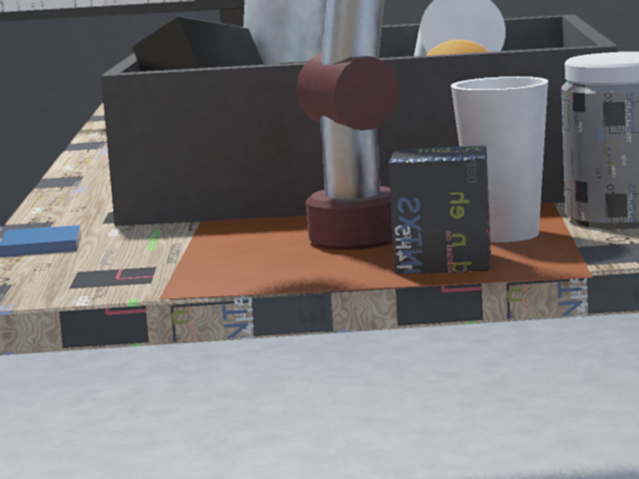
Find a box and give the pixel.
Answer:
(440,210)

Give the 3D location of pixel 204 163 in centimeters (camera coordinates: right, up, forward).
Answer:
(-9.1, 6.0, 129.3)

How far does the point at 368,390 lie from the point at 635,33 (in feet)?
3.94

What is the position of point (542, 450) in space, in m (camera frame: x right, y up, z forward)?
(0.423, -0.401, 3.120)

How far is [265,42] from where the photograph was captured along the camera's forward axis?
1.46 m

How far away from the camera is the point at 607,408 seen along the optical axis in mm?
3337

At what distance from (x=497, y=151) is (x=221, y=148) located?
0.818 feet

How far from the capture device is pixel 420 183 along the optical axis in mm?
1072

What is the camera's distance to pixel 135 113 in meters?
1.29

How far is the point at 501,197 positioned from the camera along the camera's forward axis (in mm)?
1153

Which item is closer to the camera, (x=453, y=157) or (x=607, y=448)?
(x=453, y=157)

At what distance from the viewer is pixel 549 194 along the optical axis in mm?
1287

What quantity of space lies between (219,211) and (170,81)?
4.30 inches

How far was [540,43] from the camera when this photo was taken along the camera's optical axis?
154.8cm

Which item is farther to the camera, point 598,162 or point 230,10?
point 230,10

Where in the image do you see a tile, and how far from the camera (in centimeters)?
[40,240], 122.6 centimeters

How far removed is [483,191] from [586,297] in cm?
9.6

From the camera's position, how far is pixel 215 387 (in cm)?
364.4

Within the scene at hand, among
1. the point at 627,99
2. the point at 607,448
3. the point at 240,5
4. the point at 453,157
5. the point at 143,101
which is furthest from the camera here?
the point at 607,448
